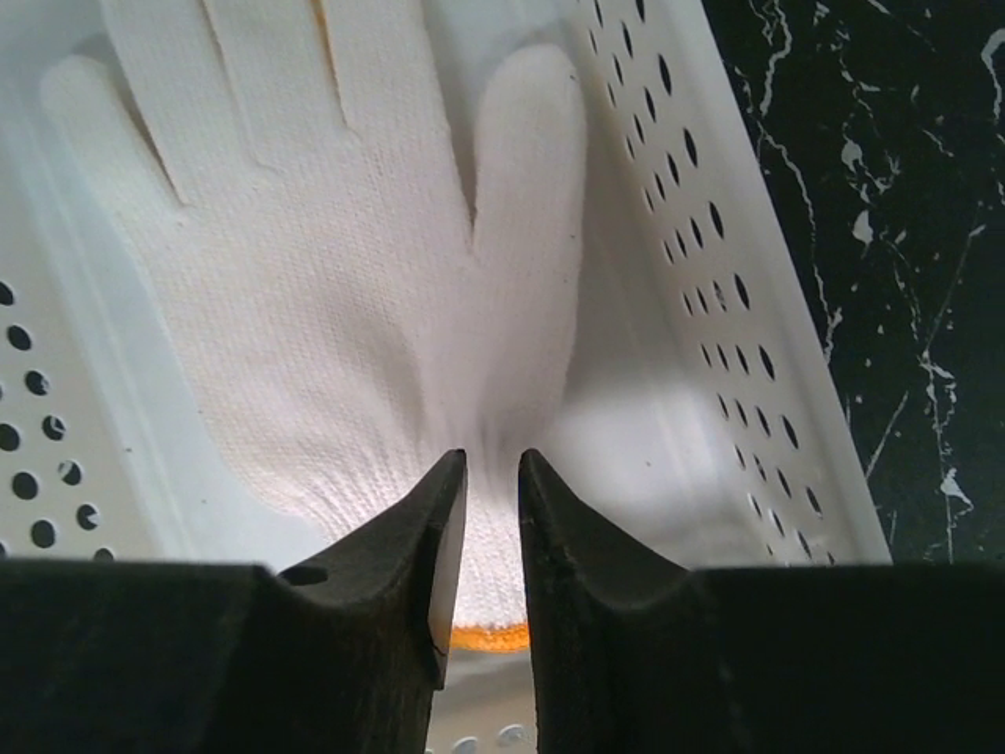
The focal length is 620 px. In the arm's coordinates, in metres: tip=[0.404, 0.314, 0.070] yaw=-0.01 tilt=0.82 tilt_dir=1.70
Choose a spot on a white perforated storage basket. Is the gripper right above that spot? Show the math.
White perforated storage basket: at (702, 435)
Spot straight below the gripper: (507, 448)
Error right in the image ≈ 0.058 m
Error up in the image ≈ 0.002 m
Image right, in the arm's axes = (cos(yaw), sin(yaw)) = (cos(-0.01), sin(-0.01)) = (1.000, -0.010)
Image up, in the arm's axes = (-sin(yaw), cos(yaw)) = (0.010, 1.000)
Move = error right × image right + error up × image up = 0.058 × (1.000, -0.010) + 0.002 × (0.010, 1.000) = (0.058, 0.001) m
Goal = tip + move = (0.404, 0.314) + (0.058, 0.001) = (0.462, 0.315) m
Length of the move = √(0.058² + 0.001²) = 0.058 m
Lined up (within 0.02 m)? 0.058 ≥ 0.02, so no
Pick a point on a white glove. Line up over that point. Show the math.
White glove: at (365, 330)
Spot straight below the gripper: (507, 448)
Error right in the image ≈ -0.043 m
Error up in the image ≈ 0.033 m
Image right, in the arm's axes = (cos(yaw), sin(yaw)) = (cos(-0.01), sin(-0.01)) = (1.000, -0.010)
Image up, in the arm's axes = (-sin(yaw), cos(yaw)) = (0.010, 1.000)
Move = error right × image right + error up × image up = -0.043 × (1.000, -0.010) + 0.033 × (0.010, 1.000) = (-0.043, 0.033) m
Goal = tip + move = (0.404, 0.314) + (-0.043, 0.033) = (0.361, 0.347) m
Length of the move = √((-0.043)² + 0.033²) = 0.054 m
Already lined up (within 0.02 m)? 0.054 ≥ 0.02, so no
